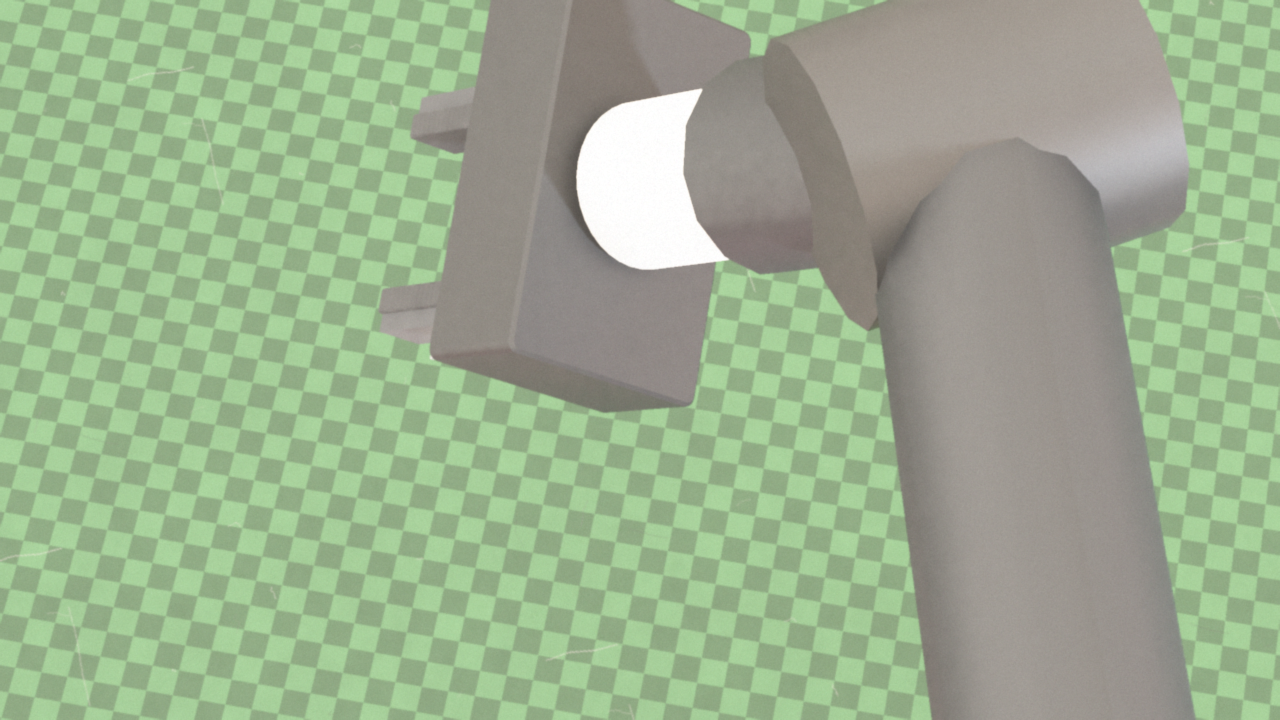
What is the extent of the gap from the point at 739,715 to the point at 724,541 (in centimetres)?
10.9

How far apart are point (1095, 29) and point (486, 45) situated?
0.629ft

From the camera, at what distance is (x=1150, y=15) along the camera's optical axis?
7.261ft

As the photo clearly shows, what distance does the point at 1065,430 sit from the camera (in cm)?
70.2

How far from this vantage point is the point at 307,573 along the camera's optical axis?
80.59 inches

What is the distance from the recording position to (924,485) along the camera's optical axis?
0.71m

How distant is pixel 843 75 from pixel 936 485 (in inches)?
3.73

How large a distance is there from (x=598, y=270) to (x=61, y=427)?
1.27 m

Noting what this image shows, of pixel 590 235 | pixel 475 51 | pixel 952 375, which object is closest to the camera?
pixel 952 375

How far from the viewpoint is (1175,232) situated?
2.15 meters

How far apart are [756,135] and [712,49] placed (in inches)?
3.84

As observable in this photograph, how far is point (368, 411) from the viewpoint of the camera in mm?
2092

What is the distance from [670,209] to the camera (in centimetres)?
82.8

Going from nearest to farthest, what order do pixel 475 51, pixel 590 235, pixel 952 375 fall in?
pixel 952 375, pixel 590 235, pixel 475 51

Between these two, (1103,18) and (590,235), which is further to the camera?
(590,235)

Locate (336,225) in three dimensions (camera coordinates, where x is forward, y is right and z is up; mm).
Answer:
(2147, -187, 83)

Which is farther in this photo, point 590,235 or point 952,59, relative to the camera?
point 590,235

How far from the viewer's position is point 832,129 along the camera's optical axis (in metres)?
0.74

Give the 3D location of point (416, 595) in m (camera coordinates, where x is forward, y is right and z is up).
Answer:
(2.041, -0.131, -0.138)

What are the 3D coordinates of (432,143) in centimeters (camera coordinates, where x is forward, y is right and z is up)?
(94.2, -5.6, 5.8)

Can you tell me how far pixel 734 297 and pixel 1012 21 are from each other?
1378 millimetres

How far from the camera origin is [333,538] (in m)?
2.06
